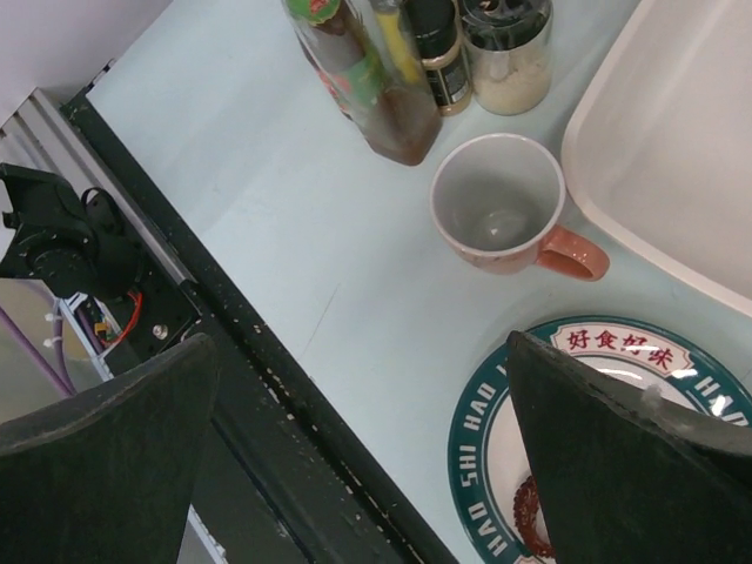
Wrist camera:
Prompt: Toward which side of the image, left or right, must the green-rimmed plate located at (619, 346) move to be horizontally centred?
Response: left

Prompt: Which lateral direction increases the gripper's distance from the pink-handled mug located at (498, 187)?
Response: left

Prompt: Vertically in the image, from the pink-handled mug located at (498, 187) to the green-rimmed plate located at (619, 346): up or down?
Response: down

